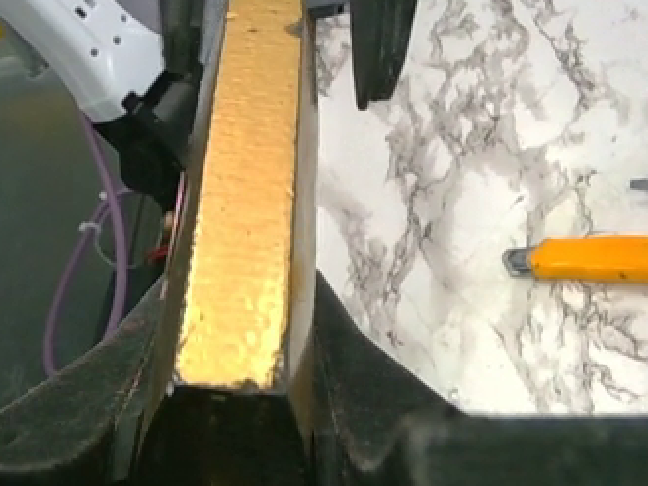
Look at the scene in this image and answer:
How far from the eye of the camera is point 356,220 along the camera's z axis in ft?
1.95

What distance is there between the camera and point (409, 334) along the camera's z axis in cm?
52.2

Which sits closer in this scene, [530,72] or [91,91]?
[91,91]

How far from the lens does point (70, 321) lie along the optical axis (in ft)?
2.01

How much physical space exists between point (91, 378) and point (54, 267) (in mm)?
600

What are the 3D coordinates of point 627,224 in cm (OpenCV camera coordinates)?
(20.0, -1.3, 52.3)

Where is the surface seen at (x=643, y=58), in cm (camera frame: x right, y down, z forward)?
(24.7, -14.4, 60.3)

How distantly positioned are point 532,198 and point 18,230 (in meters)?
0.45

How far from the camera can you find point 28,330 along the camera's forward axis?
24.49 inches

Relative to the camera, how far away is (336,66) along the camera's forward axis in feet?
2.32

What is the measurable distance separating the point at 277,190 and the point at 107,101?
46.5cm

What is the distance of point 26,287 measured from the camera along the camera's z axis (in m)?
0.65

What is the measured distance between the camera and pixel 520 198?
560mm

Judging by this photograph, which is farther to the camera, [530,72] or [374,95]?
[530,72]

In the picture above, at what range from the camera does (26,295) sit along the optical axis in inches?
25.44

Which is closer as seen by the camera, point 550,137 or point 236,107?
point 236,107

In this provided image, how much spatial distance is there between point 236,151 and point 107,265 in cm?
59.6

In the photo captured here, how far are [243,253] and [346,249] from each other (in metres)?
0.52

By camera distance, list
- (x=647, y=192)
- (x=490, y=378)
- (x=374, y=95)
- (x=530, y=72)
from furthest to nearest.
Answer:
(x=530, y=72) → (x=647, y=192) → (x=490, y=378) → (x=374, y=95)

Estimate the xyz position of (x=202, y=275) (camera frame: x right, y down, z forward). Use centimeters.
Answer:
(-1.0, 0.3, 6.1)

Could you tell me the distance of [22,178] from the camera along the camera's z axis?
744mm

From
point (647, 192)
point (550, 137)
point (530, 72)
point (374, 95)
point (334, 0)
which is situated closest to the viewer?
point (374, 95)

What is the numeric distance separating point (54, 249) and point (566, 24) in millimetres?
481
